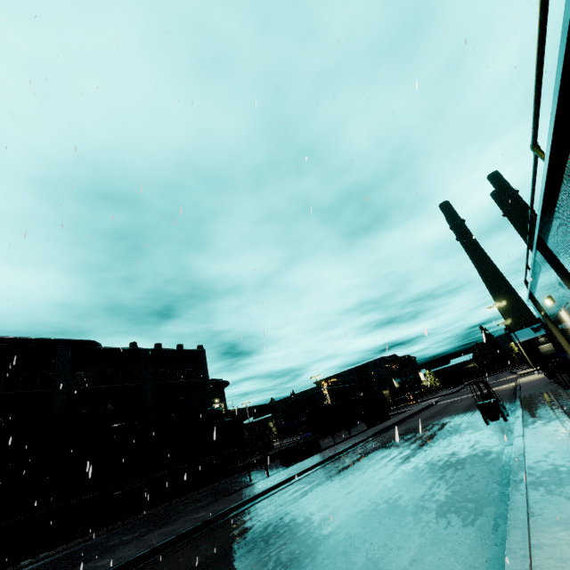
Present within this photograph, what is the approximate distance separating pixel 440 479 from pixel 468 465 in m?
1.46

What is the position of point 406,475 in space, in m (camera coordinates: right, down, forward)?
(4.72, 7.38, 11.06)

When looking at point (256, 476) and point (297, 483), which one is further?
point (256, 476)

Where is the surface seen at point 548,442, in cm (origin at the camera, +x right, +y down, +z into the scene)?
(834, 498, 903)

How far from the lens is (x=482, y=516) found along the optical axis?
629cm

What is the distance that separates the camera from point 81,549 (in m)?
14.7

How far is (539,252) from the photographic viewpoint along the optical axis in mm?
7418

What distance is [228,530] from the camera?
35.3 ft

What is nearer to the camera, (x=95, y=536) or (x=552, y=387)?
(x=95, y=536)

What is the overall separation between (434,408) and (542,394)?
20.2 m

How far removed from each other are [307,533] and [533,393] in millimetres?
22237

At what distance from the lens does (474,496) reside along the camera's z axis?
24.3ft

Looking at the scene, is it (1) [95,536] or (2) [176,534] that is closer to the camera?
(2) [176,534]

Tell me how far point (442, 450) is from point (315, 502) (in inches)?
262

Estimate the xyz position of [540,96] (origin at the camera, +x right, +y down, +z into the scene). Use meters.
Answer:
(3.83, -2.82, 4.27)

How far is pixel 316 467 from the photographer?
1834 cm

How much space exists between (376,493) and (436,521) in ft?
12.2

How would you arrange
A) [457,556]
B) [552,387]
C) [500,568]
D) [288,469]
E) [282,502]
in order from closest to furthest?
[500,568] → [457,556] → [282,502] → [288,469] → [552,387]

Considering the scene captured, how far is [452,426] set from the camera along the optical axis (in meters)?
19.2

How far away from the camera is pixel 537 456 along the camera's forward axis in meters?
8.07

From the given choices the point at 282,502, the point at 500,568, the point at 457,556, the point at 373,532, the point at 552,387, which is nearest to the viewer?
the point at 500,568

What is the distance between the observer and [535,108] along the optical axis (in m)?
4.46

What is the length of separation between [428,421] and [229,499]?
61.2 ft
